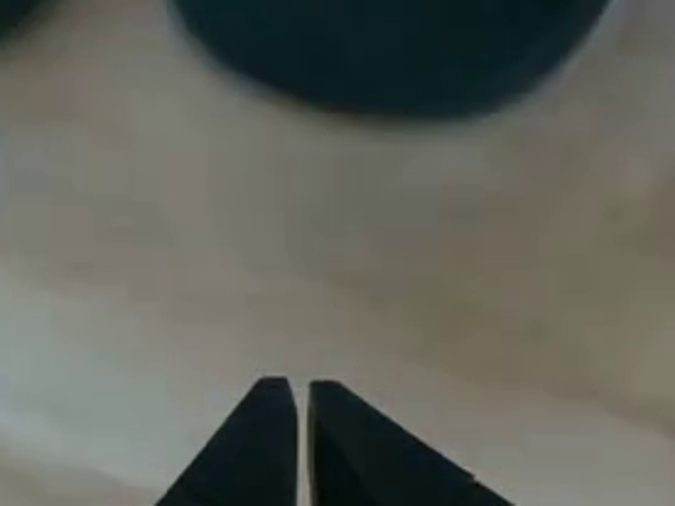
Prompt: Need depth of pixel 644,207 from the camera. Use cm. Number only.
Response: 14.9

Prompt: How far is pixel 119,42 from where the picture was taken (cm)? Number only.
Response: 16.5

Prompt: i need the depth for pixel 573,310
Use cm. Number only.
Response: 15.4

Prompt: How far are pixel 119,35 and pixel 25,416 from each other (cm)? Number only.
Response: 9.1

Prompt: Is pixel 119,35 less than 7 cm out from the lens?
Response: no

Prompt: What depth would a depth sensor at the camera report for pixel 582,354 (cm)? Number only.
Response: 15.5

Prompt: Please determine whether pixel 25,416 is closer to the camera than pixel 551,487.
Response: no

